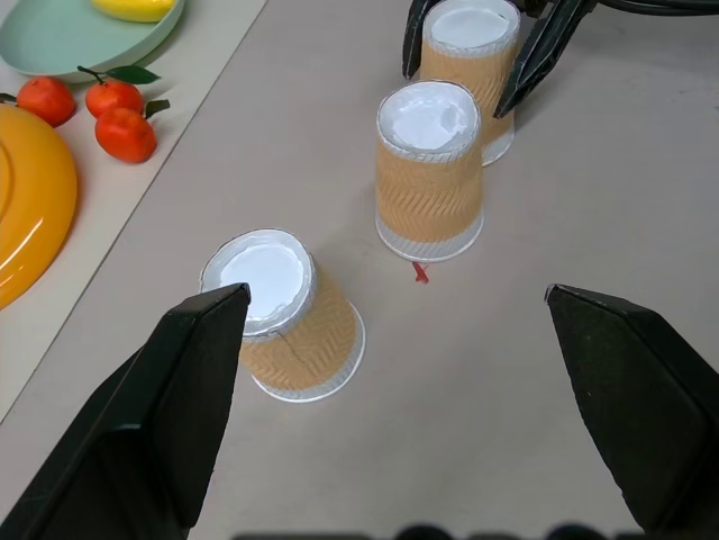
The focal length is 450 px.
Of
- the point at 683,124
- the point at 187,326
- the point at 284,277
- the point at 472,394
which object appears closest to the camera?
the point at 187,326

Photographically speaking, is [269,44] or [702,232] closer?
[702,232]

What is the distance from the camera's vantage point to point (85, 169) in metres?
0.360

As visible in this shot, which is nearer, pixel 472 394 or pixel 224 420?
pixel 224 420

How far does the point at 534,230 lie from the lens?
27.5 cm

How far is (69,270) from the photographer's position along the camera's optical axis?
318mm

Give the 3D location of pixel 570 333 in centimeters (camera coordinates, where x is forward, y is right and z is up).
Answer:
(9.2, 4.4, -1.3)

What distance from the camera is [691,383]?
0.205 feet

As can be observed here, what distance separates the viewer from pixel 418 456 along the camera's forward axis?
0.226 meters

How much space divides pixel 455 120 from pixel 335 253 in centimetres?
11.5

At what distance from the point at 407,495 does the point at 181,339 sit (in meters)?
0.187

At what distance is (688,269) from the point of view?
0.247 m

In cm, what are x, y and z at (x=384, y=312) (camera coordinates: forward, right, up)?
(26.7, 1.6, -2.4)

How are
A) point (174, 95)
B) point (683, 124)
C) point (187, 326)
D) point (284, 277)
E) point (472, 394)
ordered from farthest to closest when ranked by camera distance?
point (174, 95)
point (683, 124)
point (472, 394)
point (284, 277)
point (187, 326)

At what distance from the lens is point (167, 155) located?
1.163 ft

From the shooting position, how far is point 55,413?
271 millimetres

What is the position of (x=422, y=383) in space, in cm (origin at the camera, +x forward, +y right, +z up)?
(24.4, 3.5, -6.1)

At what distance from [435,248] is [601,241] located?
3.91 inches

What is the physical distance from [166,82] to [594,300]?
42.1 cm

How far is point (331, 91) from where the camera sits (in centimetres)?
35.8

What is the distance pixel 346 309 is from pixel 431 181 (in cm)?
8.0

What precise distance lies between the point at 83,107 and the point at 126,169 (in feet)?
0.322
